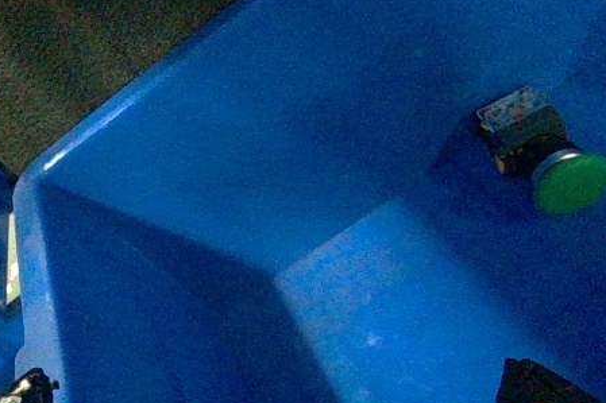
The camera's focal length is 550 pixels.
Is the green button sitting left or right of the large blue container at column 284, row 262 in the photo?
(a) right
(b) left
a

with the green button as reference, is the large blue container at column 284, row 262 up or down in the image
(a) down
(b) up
a

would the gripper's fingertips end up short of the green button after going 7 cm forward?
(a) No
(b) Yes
b

